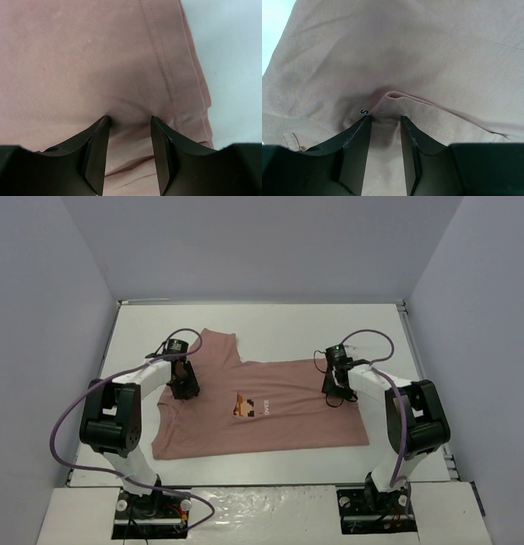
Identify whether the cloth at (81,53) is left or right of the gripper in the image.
left
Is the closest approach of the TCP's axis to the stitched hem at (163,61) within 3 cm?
no
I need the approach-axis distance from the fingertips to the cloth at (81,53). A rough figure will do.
3 cm
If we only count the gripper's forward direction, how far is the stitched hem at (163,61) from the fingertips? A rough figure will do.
3 cm
